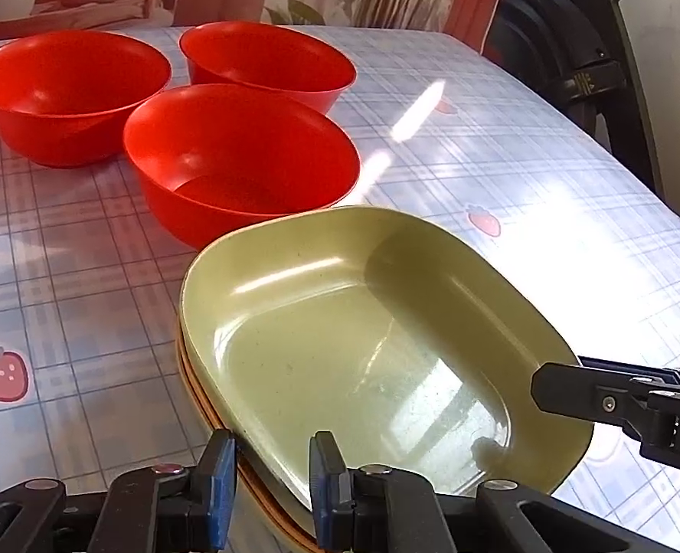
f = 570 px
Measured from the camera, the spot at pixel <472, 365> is 23.8cm away.
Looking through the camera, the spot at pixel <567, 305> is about 33.8cm away.
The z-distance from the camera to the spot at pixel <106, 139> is 28.2cm.
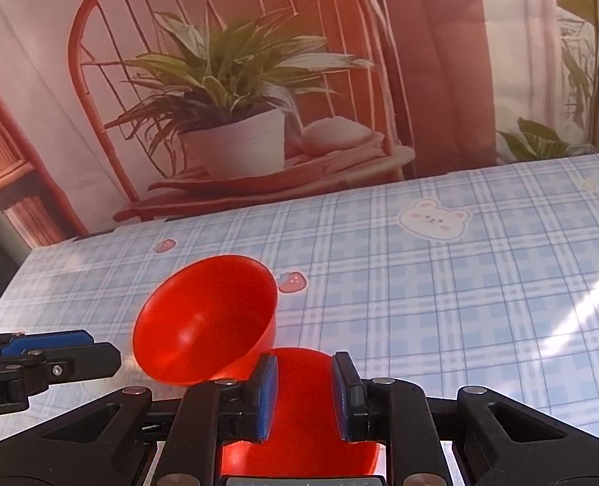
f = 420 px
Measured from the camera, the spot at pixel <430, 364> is 26.2cm away.
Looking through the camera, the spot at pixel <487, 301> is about 28.1cm away.
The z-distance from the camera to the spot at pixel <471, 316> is 27.8cm.
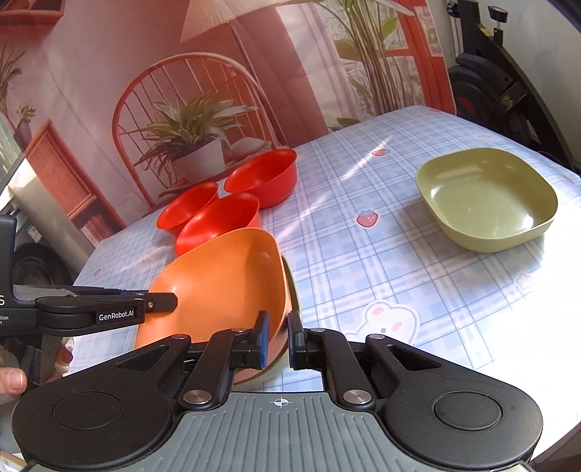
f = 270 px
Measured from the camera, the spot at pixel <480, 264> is 18.7cm away.
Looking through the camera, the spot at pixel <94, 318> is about 14.4cm away.
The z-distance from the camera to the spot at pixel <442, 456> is 3.2cm.
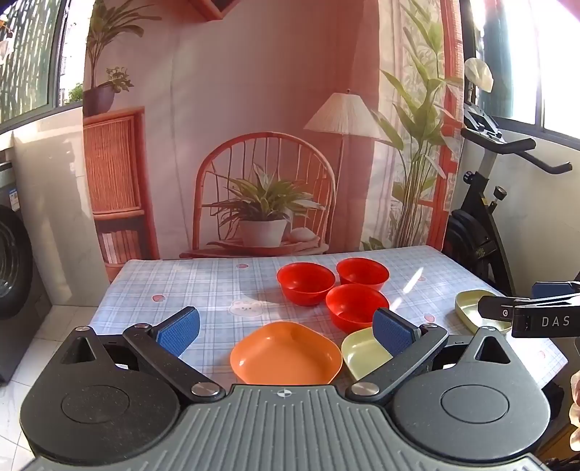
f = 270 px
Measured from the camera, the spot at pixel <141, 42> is 49.1cm away.
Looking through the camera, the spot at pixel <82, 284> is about 110.9cm away.
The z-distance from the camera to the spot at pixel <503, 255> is 76.4cm.
